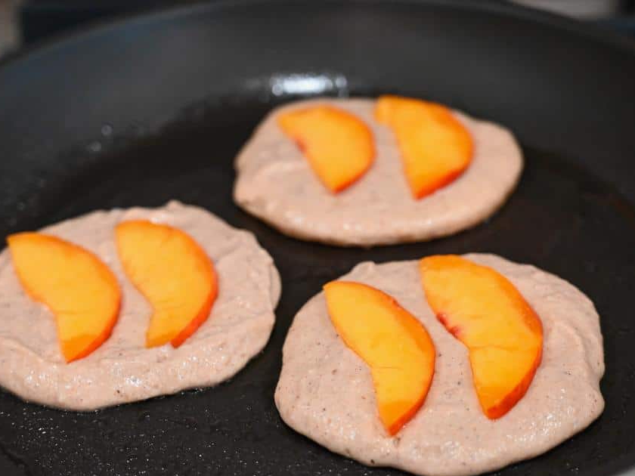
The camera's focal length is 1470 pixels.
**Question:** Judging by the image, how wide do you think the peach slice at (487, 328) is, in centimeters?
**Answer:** 2.3 cm.

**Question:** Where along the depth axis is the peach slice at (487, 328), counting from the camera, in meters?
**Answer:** 0.444 m.

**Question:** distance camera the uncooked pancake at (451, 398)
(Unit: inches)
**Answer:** 17.0 in.

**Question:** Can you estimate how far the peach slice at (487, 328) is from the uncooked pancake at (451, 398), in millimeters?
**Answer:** 26 mm.

